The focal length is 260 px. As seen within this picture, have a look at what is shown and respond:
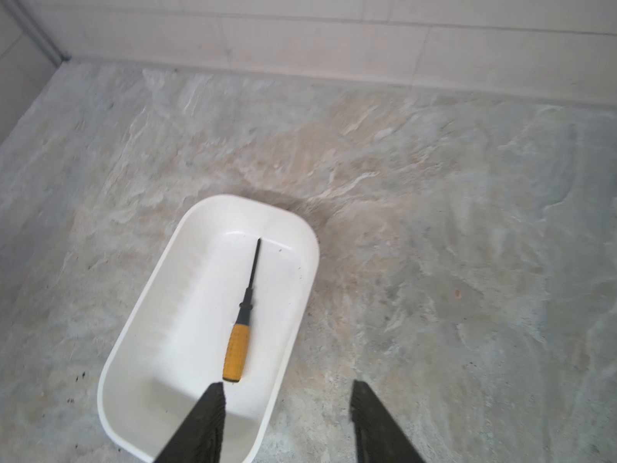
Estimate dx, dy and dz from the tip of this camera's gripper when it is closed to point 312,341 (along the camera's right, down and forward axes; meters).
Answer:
(0.012, 0.062, 0.199)

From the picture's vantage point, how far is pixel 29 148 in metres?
0.44

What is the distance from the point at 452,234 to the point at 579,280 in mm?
132

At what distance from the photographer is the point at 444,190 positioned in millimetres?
361

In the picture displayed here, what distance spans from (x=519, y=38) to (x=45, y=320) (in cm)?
72.3

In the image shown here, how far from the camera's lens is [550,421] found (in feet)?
0.84

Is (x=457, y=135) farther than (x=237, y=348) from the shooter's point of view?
Yes

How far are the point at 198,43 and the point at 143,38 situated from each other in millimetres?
111

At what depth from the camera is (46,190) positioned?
15.63 inches

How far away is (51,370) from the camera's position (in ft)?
0.95

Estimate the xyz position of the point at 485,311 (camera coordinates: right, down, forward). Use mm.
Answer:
(193, 83, 297)

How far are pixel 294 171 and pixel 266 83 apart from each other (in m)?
0.18

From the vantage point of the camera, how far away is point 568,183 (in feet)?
1.17

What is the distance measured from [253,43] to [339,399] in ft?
1.63

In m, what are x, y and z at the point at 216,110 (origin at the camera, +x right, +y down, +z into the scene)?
(-0.159, -0.190, 0.440)

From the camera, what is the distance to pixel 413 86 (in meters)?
0.44

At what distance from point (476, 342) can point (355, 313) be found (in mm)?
127

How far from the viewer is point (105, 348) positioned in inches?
11.66

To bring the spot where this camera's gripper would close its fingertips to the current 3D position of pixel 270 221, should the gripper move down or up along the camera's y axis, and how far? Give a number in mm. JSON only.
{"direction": "up", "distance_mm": 65}

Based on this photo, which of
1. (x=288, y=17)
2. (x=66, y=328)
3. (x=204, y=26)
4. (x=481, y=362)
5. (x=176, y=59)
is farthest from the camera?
(x=176, y=59)

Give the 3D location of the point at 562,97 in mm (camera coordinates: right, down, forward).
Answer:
(369, -183, 420)

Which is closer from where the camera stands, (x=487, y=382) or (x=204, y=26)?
(x=487, y=382)

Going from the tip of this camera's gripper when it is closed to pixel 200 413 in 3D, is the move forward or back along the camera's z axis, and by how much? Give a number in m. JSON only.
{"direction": "back", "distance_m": 0.019}

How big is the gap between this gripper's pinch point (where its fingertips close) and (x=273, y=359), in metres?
0.21

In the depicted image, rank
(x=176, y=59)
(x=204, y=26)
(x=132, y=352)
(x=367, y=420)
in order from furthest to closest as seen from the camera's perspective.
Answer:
(x=176, y=59) > (x=204, y=26) > (x=132, y=352) > (x=367, y=420)

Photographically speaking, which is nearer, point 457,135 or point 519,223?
point 519,223

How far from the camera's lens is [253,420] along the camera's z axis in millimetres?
260
